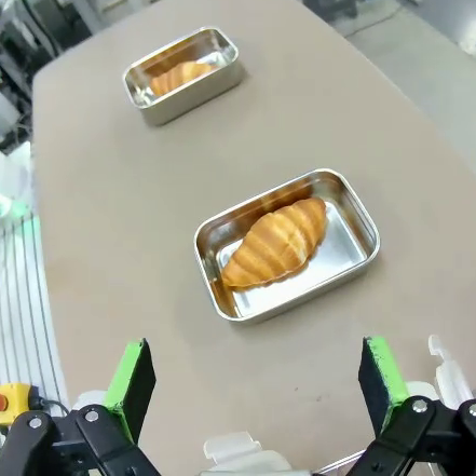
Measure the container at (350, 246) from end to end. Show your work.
Real size ≈ 19.0 cm
Endpoints: (205, 283), (365, 209)
Apparent size = sqrt((365 - 205)^2 + (283 - 209)^2) = 176 px
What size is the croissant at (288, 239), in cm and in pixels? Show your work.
Real size ≈ 12.3 cm
Endpoints: (224, 265), (325, 225)
Apparent size = sqrt((325 - 224)^2 + (265 - 225)^2) = 109 px
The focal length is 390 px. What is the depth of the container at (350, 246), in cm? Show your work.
Depth = focal length * real size / apparent size = 390 * 19.0 / 176 = 42.1 cm
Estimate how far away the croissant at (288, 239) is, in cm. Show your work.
Depth = focal length * real size / apparent size = 390 * 12.3 / 109 = 44.0 cm
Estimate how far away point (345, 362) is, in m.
0.38
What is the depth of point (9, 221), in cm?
81.8
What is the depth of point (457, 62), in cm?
162.7
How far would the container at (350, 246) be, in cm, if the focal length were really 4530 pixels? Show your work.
Depth = focal length * real size / apparent size = 4530 * 19.0 / 176 = 489.0 cm
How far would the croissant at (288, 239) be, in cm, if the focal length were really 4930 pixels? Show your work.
Depth = focal length * real size / apparent size = 4930 * 12.3 / 109 = 556.3 cm
